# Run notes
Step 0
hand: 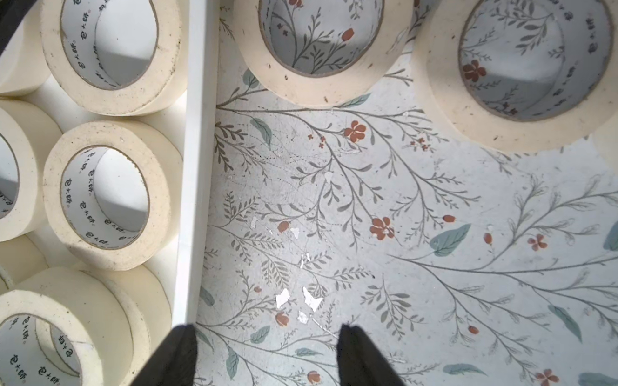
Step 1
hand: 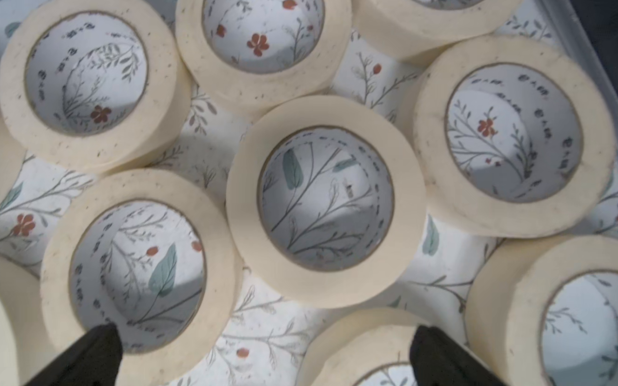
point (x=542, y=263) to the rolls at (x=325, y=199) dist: 5.1 inches
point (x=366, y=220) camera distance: 9.0 inches
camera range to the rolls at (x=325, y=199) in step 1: 8.9 inches
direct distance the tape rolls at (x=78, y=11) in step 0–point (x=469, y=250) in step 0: 13.8 inches
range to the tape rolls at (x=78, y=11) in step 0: 8.4 inches
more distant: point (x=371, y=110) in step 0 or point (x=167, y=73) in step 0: point (x=371, y=110) in step 0
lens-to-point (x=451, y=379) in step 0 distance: 11.3 inches
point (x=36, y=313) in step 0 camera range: 8.5 inches
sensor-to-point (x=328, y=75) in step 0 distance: 8.1 inches
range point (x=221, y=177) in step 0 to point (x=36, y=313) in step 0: 6.5 inches
